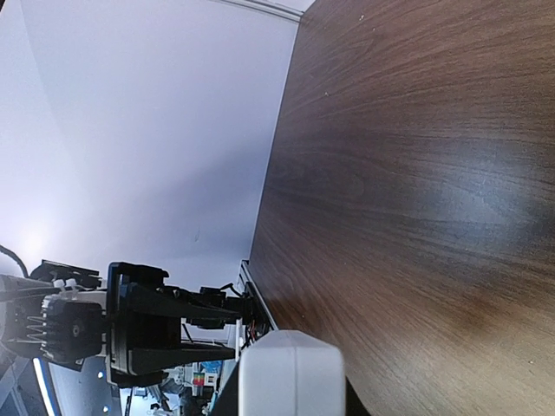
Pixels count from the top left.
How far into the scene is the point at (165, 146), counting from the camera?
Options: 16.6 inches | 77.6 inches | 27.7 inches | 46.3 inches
27.7 inches
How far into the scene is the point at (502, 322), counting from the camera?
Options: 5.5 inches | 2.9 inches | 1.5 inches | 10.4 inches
5.5 inches
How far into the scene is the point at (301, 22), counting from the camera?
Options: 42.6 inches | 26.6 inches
26.6 inches
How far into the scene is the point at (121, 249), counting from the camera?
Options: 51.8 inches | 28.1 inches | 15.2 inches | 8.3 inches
28.1 inches
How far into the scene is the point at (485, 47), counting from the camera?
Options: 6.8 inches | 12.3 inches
6.8 inches
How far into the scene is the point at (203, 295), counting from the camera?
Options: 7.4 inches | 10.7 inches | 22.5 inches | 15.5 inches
22.5 inches
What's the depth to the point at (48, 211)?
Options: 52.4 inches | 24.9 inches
24.9 inches
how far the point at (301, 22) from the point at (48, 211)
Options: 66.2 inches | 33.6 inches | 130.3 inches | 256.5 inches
33.6 inches
